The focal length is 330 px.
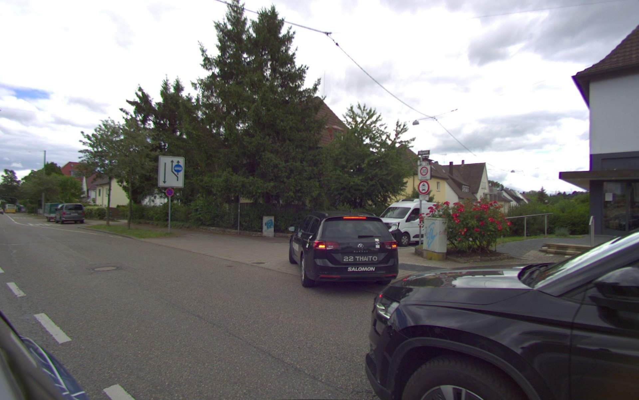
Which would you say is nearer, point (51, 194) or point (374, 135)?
point (374, 135)

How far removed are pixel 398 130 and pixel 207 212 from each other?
1529cm

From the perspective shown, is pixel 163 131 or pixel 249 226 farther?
pixel 163 131

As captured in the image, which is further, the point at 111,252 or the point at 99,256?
the point at 111,252

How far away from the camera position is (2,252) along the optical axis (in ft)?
33.4

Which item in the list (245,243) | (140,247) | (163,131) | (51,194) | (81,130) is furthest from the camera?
(51,194)

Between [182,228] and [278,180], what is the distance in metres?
8.34

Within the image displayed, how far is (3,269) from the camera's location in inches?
297

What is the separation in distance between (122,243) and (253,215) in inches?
261

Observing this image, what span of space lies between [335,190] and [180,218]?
1115 centimetres

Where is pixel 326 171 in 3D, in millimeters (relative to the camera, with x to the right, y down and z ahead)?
(686, -1536, 19085)

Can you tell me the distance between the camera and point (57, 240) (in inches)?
546

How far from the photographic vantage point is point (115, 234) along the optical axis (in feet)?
60.9

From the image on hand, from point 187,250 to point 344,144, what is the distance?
1662cm

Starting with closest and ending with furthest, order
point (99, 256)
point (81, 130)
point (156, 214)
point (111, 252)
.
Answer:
point (99, 256) → point (111, 252) → point (81, 130) → point (156, 214)

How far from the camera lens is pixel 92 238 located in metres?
15.5

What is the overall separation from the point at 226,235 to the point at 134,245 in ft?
17.8

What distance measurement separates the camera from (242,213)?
61.9ft

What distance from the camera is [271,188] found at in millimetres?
16916

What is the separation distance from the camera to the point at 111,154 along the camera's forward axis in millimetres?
20286

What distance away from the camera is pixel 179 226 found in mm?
22383

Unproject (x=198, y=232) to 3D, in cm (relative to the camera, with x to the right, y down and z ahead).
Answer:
(-652, 183, 1863)

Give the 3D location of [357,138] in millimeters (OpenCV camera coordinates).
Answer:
(3246, -4393, 24813)
